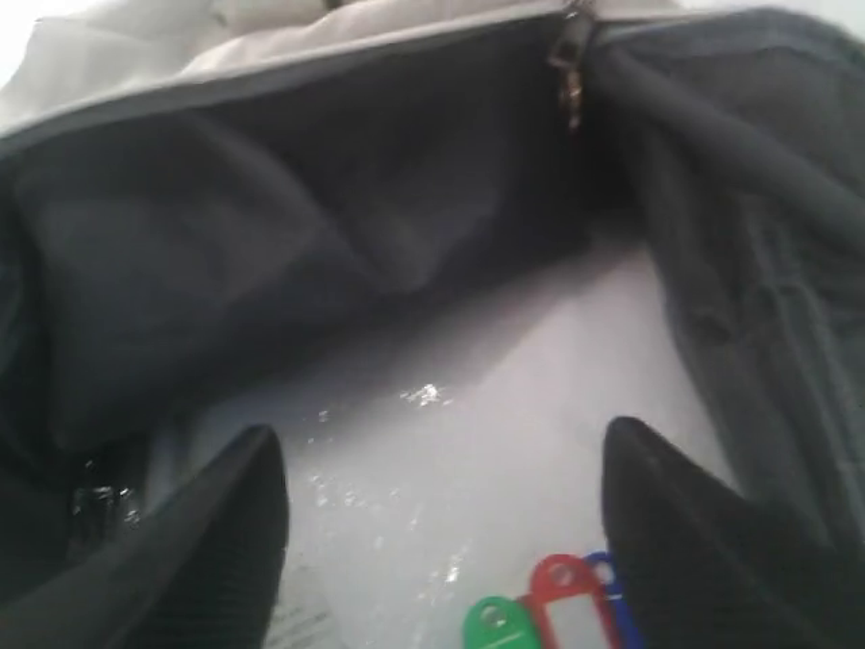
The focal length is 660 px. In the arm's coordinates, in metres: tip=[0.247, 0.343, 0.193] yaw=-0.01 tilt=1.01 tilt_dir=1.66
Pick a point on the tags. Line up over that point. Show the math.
Tags: pixel (548, 615)
Where the gripper would land: (487, 622)
Error right in the picture ≈ 0.019 m
Error up in the picture ≈ 0.001 m
Picture right, in the arm's axes = (cos(yaw), sin(yaw)) = (cos(-0.01), sin(-0.01)) = (1.000, -0.010)
Picture up, in the arm's axes = (-sin(yaw), cos(yaw)) = (0.010, 1.000)
Move = error right × picture right + error up × picture up = 0.019 × (1.000, -0.010) + 0.001 × (0.010, 1.000) = (0.019, 0.001) m
Goal = tip + move = (0.247, 0.343) + (0.019, 0.001) = (0.266, 0.344) m
Length of the move = √(0.019² + 0.001²) = 0.019 m
Lined up to begin with (within 0.02 m)? 0.019 < 0.02, so yes
